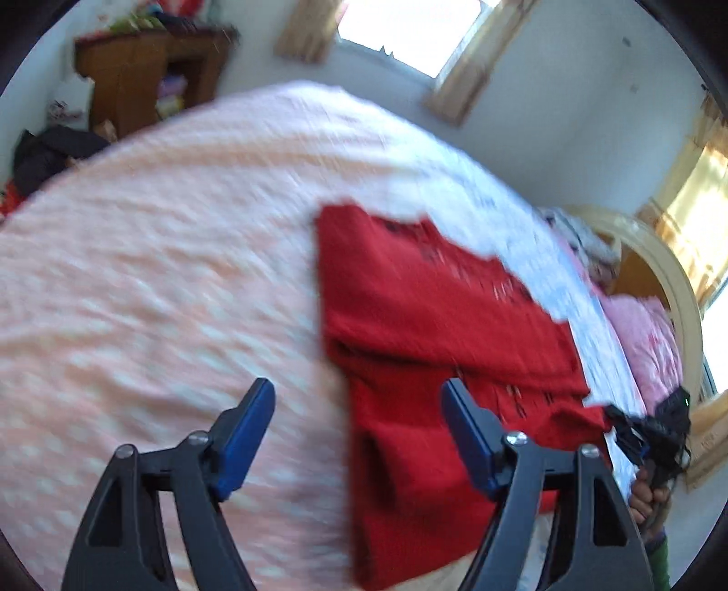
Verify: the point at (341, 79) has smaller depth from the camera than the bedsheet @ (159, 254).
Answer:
Nope.
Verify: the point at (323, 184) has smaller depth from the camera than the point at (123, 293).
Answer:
Nope.
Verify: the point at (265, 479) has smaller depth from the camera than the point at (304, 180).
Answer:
Yep.
